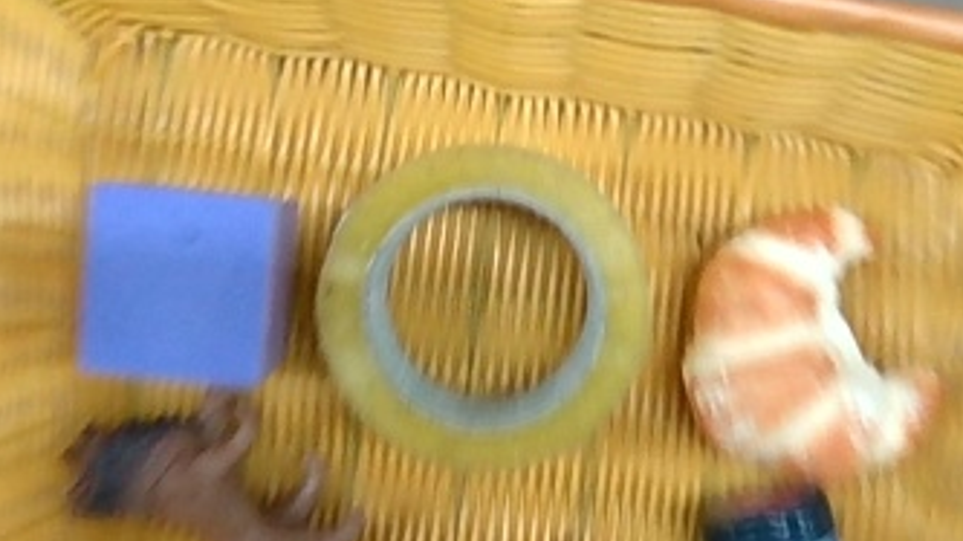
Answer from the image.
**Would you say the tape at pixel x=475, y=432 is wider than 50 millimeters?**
Yes

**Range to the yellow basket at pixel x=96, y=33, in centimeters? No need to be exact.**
About 40 centimeters

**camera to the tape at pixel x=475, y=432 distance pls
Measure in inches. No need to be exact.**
About 15 inches

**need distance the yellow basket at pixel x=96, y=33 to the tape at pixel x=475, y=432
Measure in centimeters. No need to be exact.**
About 20 centimeters

